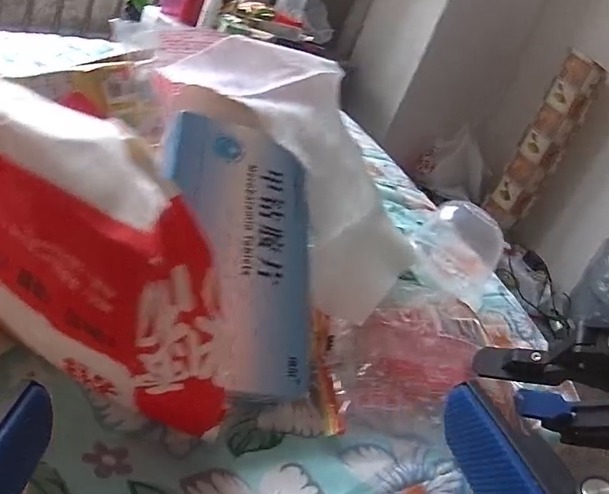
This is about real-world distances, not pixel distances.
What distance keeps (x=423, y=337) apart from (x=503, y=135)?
1.753 metres

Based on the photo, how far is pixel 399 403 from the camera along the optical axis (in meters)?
0.235

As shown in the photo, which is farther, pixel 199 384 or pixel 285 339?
pixel 285 339

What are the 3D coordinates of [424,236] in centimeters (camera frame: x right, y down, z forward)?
(10.7, -0.9, 42.6)

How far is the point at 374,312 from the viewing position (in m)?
0.275

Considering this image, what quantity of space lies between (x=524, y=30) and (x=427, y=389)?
5.847 feet

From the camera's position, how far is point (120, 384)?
147 millimetres

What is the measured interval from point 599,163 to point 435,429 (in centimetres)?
168.4

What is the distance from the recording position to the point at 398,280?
33.6cm

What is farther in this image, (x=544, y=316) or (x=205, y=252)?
(x=544, y=316)

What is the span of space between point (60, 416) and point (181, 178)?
115 millimetres

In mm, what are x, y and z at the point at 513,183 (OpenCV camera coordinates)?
(738, -220, 1589)

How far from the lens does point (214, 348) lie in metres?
0.152

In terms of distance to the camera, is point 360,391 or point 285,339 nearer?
point 285,339

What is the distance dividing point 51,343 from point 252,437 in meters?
0.093

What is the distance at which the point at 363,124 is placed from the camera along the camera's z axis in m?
1.579

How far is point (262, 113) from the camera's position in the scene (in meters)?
0.236

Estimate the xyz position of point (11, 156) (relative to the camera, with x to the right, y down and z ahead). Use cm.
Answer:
(-8.1, -2.6, 11.6)

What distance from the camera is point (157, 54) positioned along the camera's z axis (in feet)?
0.869

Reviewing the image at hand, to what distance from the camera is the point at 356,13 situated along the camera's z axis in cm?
152.5

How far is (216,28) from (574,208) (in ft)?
4.526

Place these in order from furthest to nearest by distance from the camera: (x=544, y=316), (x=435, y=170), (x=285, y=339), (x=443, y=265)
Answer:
(x=435, y=170) > (x=544, y=316) > (x=443, y=265) > (x=285, y=339)

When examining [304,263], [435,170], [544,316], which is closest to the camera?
[304,263]
